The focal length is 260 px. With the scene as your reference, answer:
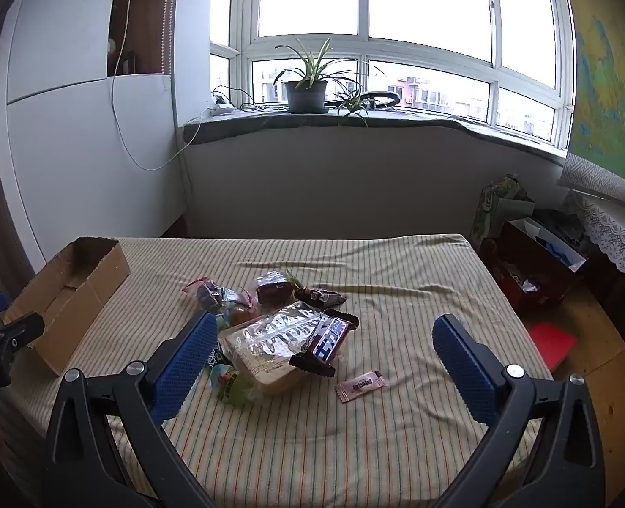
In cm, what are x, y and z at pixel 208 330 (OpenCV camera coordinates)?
(-4.3, 3.2, 10.0)

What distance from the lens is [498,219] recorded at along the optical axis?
2.395 ft

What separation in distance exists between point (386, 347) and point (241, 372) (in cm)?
16.2

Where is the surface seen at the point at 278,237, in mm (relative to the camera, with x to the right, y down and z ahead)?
(-123, -61, 940)

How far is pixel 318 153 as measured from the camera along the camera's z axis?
0.77 metres

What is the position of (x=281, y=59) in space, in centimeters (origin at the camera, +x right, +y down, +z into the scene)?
(-19.8, -113.2, 121.3)

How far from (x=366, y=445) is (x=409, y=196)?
78.5 cm

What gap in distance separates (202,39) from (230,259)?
976mm

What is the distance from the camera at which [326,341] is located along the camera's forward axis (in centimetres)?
22.7

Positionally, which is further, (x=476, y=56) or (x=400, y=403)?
(x=476, y=56)

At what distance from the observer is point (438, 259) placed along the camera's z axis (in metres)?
0.41

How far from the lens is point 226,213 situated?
2.988ft

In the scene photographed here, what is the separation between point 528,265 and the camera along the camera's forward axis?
0.59m

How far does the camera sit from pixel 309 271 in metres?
0.40

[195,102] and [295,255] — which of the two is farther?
[195,102]

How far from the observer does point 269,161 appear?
79.2 centimetres

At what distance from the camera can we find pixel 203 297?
1.058 feet

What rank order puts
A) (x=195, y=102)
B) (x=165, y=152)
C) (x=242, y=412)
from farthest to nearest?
1. (x=195, y=102)
2. (x=165, y=152)
3. (x=242, y=412)

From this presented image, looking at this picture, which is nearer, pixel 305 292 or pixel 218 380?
pixel 218 380

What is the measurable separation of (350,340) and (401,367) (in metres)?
0.07

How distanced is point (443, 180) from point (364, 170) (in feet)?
0.93

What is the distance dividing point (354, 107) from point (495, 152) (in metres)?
0.53

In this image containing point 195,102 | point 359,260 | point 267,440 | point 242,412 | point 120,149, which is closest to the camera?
point 267,440
